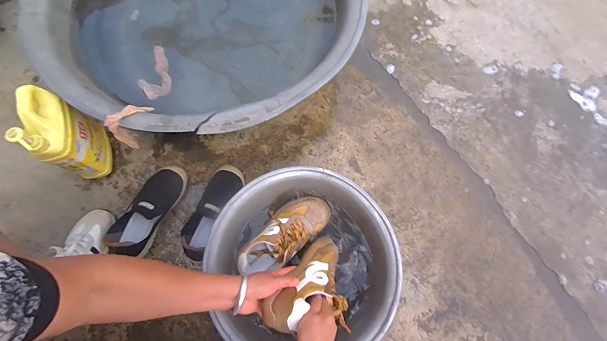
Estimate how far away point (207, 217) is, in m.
0.68
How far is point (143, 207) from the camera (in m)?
0.68
